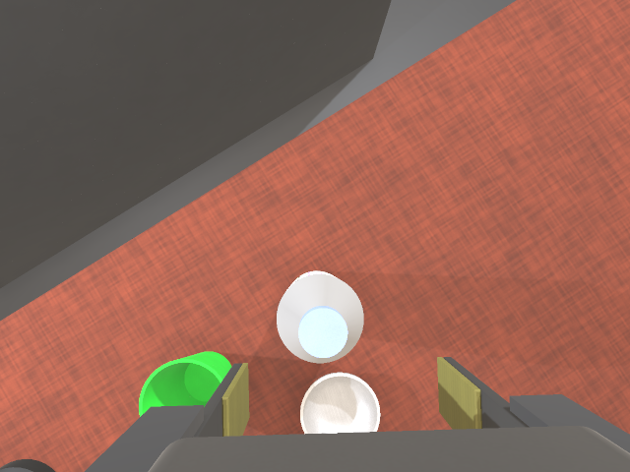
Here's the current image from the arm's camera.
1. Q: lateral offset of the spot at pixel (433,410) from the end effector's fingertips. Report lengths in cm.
Looks like 12.0 cm right.
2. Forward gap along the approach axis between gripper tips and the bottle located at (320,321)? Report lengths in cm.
Around 8.7 cm forward.
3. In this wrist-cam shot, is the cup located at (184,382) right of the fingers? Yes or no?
No
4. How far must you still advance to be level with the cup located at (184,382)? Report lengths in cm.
Something like 27.7 cm.
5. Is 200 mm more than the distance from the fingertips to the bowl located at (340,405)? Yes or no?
No
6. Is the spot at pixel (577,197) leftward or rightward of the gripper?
I'm going with right.
